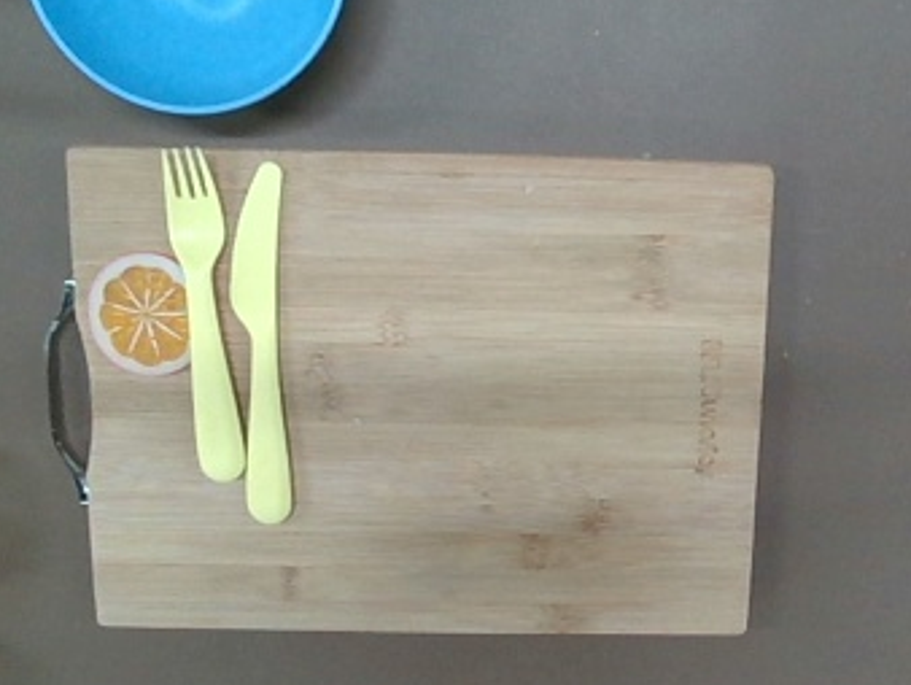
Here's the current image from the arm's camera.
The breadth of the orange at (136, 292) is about 46 mm.
